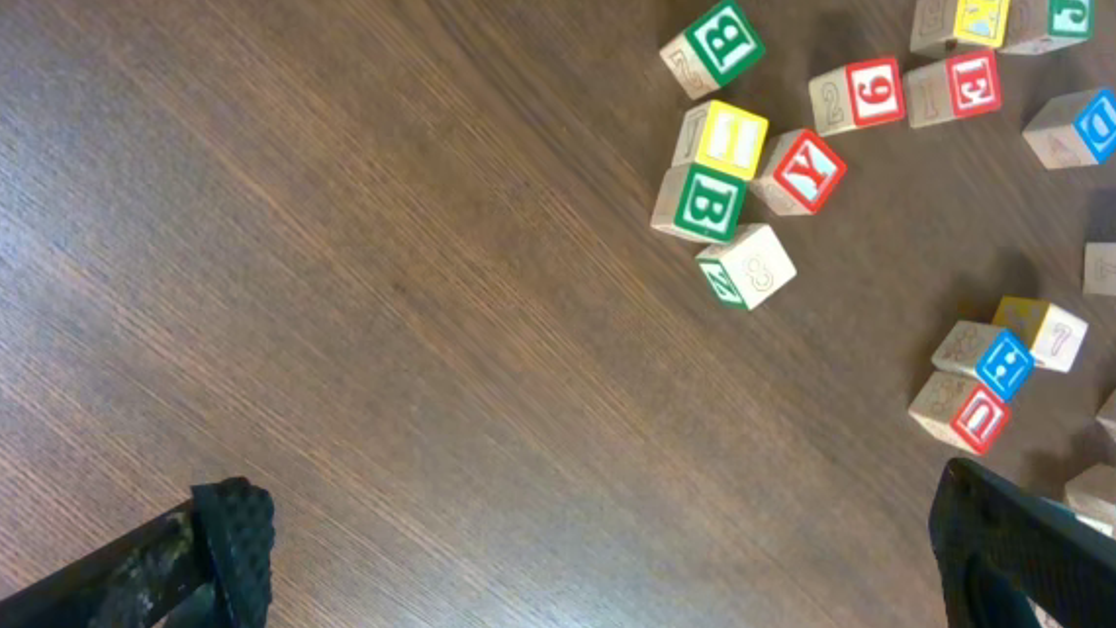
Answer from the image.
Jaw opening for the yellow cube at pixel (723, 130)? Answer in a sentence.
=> I'd put it at 3.7 cm.
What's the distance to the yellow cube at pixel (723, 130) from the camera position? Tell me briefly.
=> 28.9 cm from the camera.
